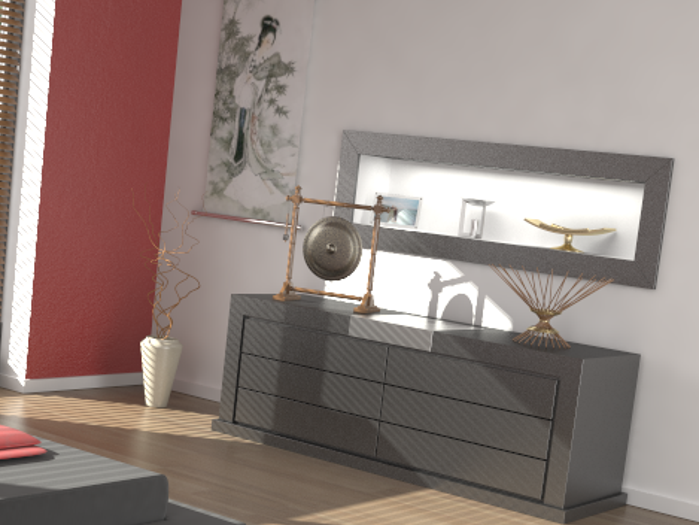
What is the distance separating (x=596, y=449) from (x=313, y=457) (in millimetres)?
1194

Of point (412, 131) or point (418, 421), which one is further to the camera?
point (412, 131)

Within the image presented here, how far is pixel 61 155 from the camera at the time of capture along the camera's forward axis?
620cm

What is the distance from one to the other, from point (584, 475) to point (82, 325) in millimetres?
2708

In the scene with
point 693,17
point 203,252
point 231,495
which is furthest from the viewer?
point 203,252

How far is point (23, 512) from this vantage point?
3120mm

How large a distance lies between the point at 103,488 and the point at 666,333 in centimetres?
262

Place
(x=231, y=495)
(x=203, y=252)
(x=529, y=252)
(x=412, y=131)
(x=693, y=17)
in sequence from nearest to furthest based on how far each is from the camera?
(x=231, y=495)
(x=693, y=17)
(x=529, y=252)
(x=412, y=131)
(x=203, y=252)

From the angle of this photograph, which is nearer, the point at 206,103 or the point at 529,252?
the point at 529,252

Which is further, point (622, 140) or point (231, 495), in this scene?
point (622, 140)

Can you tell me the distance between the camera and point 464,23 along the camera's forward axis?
5726 millimetres

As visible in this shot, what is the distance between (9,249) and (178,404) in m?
1.07

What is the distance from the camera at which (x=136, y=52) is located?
6.50m

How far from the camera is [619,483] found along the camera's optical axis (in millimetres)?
5140

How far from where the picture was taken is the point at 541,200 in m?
5.76

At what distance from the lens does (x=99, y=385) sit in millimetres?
6524

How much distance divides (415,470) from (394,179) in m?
1.61

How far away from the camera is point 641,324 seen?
205 inches

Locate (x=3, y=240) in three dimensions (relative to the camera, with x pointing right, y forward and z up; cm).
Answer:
(-161, 619, 10)

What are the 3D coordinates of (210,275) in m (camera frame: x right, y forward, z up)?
(-0.69, 6.57, -0.07)

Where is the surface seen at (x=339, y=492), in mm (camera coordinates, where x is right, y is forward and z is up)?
(-39, 4847, -853)

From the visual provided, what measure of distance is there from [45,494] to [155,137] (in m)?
3.69

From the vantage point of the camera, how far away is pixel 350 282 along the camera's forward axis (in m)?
6.05
